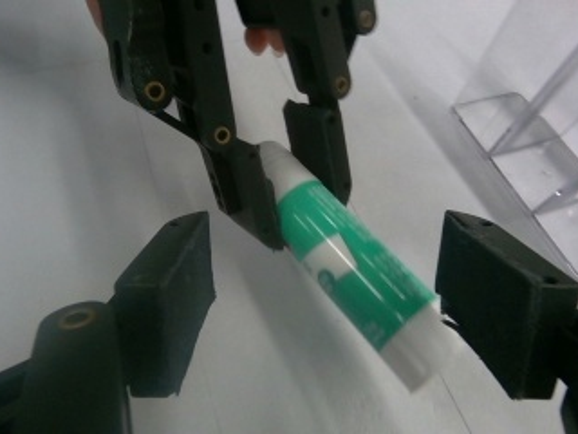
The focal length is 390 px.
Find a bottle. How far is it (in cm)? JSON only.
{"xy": [365, 281], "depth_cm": 11.6}
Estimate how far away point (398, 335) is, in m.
0.111
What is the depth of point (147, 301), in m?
0.067
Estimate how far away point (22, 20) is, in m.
0.243
